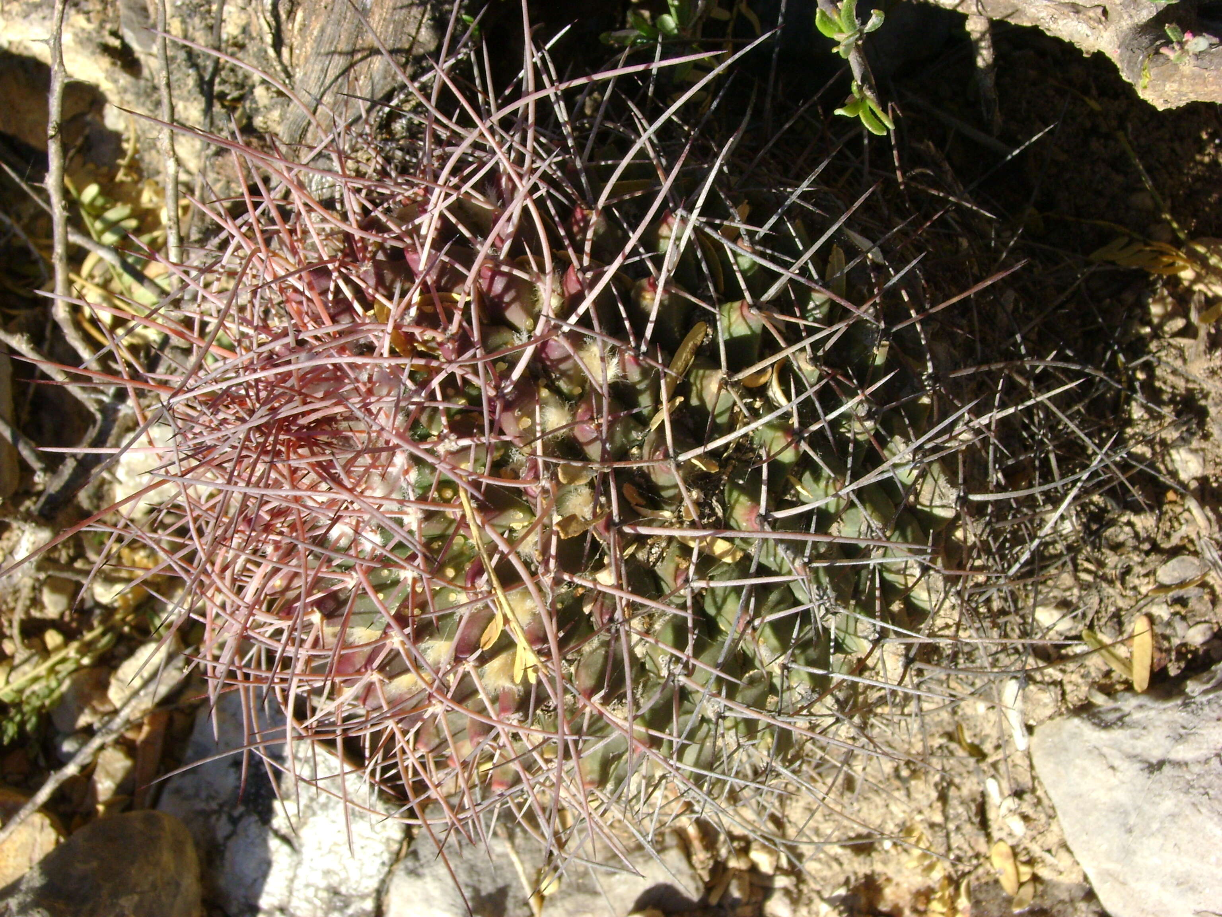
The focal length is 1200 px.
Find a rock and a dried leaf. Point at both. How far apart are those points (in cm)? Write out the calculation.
Rock: at (144, 670), depth ≈ 24.6 cm
Dried leaf: at (1141, 256), depth ≈ 21.0 cm
Offset across the image ≈ 20.5 cm
Depth offset = 24.6 − 21.0 = 3.6 cm
Distance = √(offset across the image² + depth offset²) = √(20.5² + 3.6²) = 20.8 cm
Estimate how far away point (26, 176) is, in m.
0.253
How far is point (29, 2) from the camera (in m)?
0.235
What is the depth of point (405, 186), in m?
0.170
